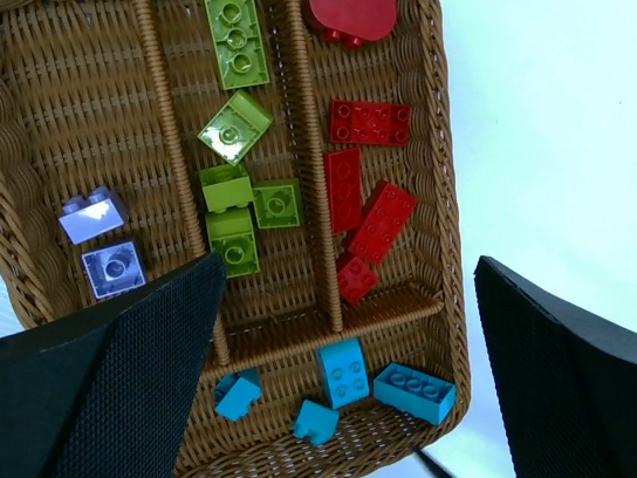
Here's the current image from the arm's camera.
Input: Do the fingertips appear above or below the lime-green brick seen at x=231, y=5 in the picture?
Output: The fingertips appear below the lime-green brick seen at x=231, y=5 in the picture.
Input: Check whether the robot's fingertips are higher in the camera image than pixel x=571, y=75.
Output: No.
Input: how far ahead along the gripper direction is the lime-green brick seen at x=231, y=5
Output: The lime-green brick seen at x=231, y=5: 21.2 centimetres.
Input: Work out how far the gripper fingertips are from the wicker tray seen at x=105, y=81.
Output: 24.6 centimetres, roughly.
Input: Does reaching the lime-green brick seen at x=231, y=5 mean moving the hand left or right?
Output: Left, no doubt.
